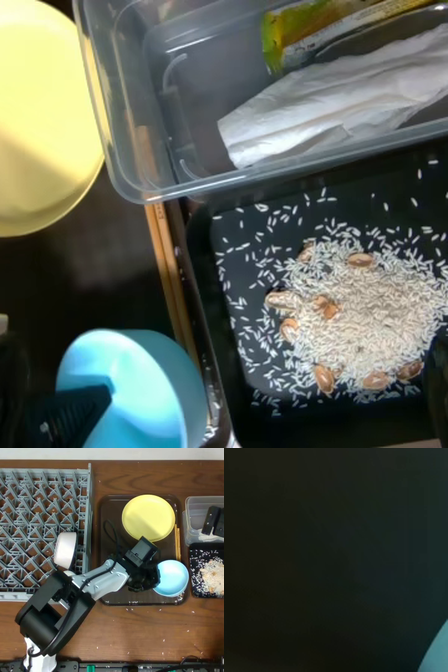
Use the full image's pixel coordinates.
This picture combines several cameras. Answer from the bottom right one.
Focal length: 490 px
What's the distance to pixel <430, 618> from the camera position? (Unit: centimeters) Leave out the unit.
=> 9.4
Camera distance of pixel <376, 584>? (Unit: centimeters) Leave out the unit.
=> 8.5
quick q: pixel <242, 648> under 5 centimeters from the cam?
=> no
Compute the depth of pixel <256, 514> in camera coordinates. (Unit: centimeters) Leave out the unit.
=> 7.0
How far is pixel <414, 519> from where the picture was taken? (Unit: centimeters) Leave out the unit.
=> 8.2
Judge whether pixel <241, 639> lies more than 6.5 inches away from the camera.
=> no
